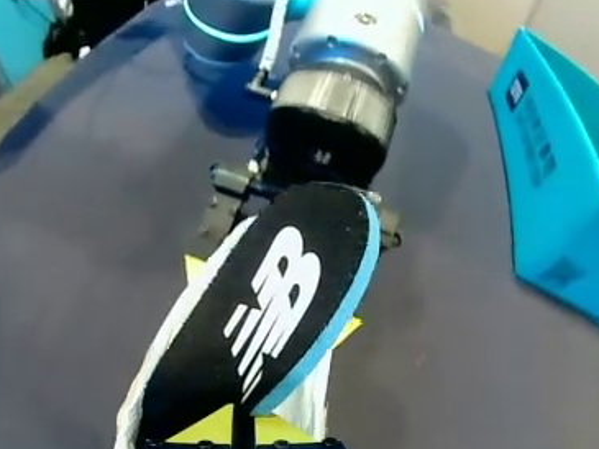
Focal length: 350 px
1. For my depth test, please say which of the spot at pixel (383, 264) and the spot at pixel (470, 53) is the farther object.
the spot at pixel (470, 53)
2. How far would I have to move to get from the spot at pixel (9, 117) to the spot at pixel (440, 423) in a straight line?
232.6 centimetres
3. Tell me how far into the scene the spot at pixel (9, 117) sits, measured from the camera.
144.5 centimetres
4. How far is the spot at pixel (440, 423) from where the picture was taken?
22.3 centimetres
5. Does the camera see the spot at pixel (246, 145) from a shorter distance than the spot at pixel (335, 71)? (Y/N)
N
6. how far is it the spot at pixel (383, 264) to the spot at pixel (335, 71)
16.2 centimetres
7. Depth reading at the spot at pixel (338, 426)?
21.5 centimetres
